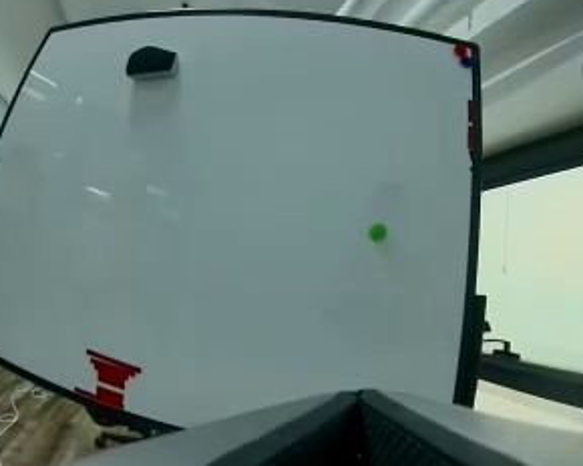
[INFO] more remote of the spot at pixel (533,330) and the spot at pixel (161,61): the spot at pixel (533,330)
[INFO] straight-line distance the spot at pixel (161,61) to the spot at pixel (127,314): 0.516 metres
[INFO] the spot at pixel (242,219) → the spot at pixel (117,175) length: 0.284 metres
